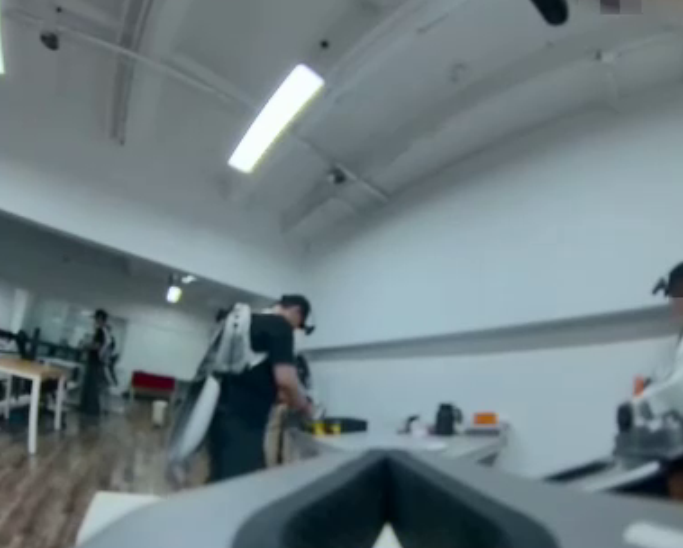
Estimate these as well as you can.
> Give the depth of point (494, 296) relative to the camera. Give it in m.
1.749 m
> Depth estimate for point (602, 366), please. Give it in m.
1.069 m
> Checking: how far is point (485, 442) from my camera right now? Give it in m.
1.239 m
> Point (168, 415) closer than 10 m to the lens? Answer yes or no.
yes
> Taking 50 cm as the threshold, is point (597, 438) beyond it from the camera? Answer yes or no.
yes
